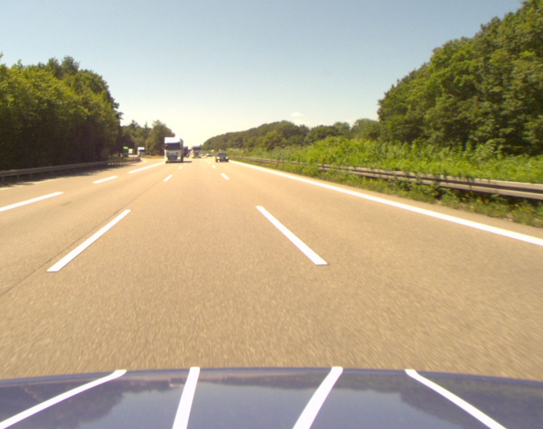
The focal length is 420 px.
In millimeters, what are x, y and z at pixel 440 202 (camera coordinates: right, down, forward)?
(4602, -430, 13129)

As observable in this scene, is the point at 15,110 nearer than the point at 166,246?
No

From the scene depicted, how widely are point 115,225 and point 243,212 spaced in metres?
3.49

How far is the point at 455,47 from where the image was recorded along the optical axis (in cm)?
5914

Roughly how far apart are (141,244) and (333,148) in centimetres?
1617

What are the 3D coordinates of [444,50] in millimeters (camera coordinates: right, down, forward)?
(22214, -22034, 58402)

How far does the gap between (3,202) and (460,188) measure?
47.4 feet

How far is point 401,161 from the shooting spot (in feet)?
53.2

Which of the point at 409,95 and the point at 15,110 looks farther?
the point at 409,95

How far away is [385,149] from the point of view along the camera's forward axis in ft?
61.8

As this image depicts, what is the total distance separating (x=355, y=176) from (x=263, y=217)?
29.4 feet

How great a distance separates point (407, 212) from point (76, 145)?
3948cm

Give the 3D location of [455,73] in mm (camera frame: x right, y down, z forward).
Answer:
(22914, -18490, 57635)

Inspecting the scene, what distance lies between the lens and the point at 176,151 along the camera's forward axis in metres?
61.8

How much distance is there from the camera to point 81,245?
7303 mm

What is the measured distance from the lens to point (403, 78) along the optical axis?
79.6 metres

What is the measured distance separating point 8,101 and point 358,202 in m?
22.9

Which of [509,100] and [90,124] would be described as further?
[509,100]

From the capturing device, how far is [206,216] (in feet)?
35.1

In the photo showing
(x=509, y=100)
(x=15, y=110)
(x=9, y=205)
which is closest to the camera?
(x=9, y=205)

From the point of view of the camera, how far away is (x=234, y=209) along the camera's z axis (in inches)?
470

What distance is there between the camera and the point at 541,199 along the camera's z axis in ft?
30.9

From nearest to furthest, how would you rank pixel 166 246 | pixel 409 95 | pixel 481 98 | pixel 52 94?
pixel 166 246 → pixel 52 94 → pixel 481 98 → pixel 409 95
